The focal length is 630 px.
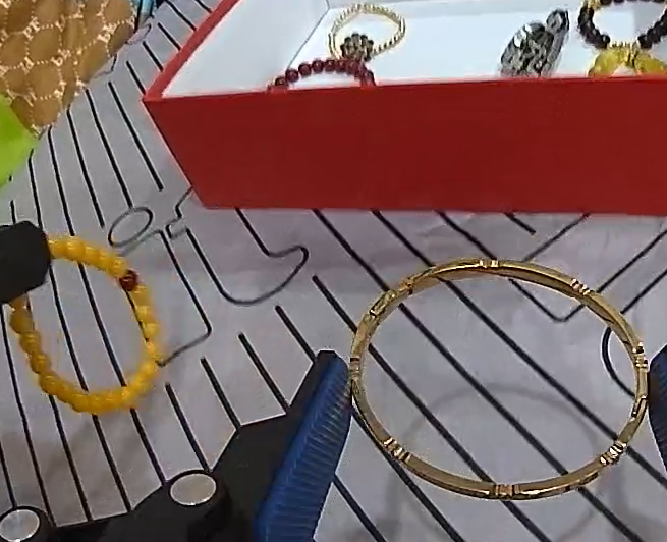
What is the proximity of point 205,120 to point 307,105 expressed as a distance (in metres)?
0.050

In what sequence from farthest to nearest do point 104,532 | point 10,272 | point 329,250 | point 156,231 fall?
point 156,231, point 329,250, point 10,272, point 104,532

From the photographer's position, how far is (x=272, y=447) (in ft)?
0.318

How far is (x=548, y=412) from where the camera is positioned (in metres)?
0.187

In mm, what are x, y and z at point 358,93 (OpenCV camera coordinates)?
(7, -60, 210)

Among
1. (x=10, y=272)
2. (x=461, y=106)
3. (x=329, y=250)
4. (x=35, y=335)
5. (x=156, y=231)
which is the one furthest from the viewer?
(x=156, y=231)

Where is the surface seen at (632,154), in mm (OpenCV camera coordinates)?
(100, -39, 193)

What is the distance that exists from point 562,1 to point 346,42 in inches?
4.99

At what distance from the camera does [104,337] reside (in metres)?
0.274

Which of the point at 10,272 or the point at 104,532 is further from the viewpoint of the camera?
the point at 10,272

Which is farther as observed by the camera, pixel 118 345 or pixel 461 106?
pixel 118 345

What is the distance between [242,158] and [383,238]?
68 millimetres

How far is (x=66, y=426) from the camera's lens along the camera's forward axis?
9.85 inches

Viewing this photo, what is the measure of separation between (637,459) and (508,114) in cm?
11.8

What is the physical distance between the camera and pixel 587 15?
295mm

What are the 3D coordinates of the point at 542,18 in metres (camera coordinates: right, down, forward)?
(0.111, -0.139, 0.314)

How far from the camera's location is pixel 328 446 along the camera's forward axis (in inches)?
4.32

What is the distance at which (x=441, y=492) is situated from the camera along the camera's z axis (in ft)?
0.605

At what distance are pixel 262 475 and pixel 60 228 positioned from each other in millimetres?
287

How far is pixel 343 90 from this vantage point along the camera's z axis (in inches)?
8.31

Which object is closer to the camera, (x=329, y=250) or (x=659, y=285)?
(x=659, y=285)

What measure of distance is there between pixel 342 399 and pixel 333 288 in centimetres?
12.6

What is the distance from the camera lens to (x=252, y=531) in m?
0.081
